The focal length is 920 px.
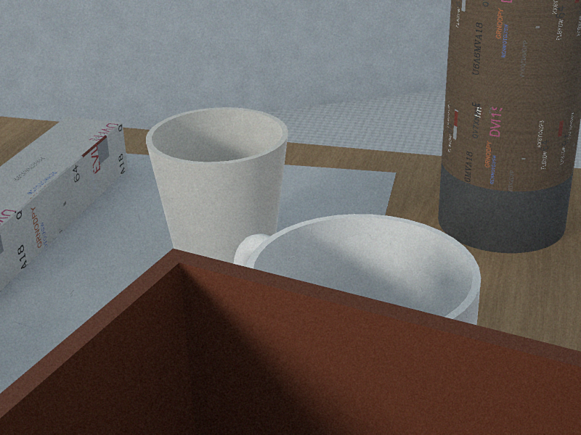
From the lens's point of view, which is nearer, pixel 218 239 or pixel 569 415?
pixel 569 415

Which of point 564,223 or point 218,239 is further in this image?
point 564,223

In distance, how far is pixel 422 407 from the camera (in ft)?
0.90

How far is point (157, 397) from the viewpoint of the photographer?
0.986 feet

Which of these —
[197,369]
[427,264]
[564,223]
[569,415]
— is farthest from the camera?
[564,223]

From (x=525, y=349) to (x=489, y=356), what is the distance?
10mm

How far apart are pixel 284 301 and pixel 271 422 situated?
5.1 cm

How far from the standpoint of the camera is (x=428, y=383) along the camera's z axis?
0.886 feet

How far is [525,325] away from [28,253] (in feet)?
0.91

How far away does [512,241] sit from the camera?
523 millimetres

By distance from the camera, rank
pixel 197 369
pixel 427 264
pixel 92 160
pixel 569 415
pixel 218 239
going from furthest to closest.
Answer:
pixel 92 160 → pixel 218 239 → pixel 427 264 → pixel 197 369 → pixel 569 415

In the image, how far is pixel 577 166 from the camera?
2652mm

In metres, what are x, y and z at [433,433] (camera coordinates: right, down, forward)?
(0.043, 0.065, 0.278)

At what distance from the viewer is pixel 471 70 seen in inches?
19.23

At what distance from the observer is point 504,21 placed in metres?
0.47

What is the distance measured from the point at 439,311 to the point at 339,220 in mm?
57

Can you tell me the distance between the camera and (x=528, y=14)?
0.46 meters

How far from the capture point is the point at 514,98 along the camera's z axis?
48.2 cm

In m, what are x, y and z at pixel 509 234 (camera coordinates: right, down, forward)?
(0.124, 0.010, 0.521)

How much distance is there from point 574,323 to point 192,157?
0.729 feet

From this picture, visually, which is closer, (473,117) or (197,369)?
(197,369)

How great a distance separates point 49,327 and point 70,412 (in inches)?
8.79

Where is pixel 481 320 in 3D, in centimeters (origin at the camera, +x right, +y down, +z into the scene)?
(9.8, 5.3, 46.9)
